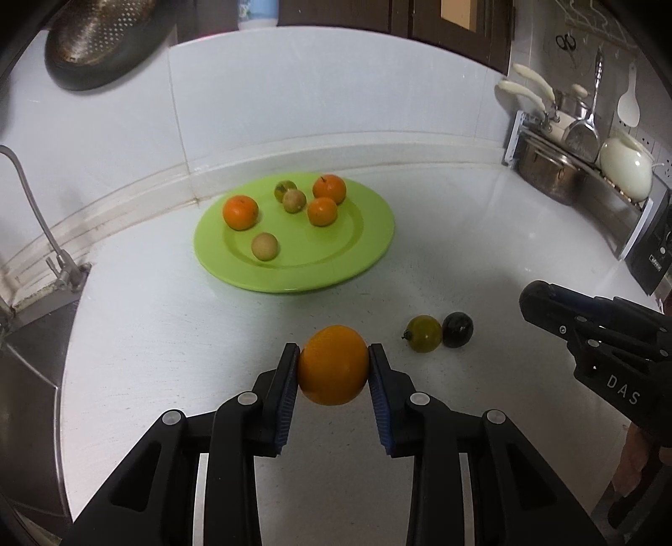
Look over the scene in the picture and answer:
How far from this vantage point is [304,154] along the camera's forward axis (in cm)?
35.9

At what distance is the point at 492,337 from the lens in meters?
0.19

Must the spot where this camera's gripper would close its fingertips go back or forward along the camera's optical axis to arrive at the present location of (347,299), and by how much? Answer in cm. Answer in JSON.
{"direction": "forward", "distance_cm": 8.7}

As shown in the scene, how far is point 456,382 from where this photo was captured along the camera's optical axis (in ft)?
0.54

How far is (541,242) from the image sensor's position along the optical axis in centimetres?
29.2

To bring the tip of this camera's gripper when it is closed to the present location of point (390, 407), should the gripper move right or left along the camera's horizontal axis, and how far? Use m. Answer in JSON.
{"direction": "right", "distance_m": 0.018}

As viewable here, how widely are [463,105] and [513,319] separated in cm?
45.3

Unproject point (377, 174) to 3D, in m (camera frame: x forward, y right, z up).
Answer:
(0.392, 0.072, 0.181)

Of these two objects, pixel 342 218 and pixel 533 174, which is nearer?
pixel 342 218

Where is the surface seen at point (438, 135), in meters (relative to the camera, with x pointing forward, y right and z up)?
(0.427, 0.213, 0.301)

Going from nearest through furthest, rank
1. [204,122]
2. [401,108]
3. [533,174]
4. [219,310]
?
[219,310], [204,122], [401,108], [533,174]

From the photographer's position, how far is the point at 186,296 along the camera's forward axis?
216mm

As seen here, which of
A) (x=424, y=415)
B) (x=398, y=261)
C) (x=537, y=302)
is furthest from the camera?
(x=398, y=261)

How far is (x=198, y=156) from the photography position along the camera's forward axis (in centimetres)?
30.4

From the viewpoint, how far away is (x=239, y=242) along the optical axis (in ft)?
0.84

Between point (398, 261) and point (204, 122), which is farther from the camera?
point (204, 122)

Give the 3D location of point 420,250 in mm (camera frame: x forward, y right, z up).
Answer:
(263, 93, 36)

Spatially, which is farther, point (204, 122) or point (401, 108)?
point (401, 108)

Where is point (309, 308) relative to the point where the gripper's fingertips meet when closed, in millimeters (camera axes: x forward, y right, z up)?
(80, -19, 15)

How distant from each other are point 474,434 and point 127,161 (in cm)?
44.8

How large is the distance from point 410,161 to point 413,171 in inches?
1.49

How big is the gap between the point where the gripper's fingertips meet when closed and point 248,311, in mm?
105

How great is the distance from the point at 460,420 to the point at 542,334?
20.5 cm

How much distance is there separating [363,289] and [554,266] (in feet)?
0.92

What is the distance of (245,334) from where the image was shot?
0.19 metres

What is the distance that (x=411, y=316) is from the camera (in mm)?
206

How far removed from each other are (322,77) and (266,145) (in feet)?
0.44
